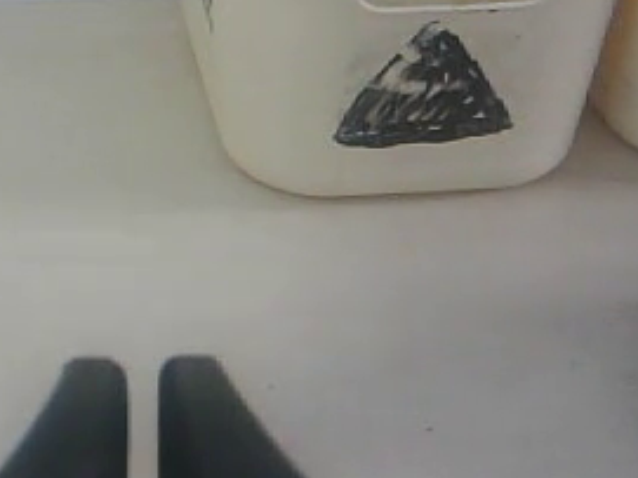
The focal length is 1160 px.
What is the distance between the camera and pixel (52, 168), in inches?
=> Approx. 20.4 in.
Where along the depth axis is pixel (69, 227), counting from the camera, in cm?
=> Approx. 48.0 cm.
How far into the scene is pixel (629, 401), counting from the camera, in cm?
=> Approx. 42.0 cm.
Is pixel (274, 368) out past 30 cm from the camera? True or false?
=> True.
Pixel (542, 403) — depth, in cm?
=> Approx. 41.5 cm.
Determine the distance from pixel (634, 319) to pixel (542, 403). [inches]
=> Approx. 2.6 in.
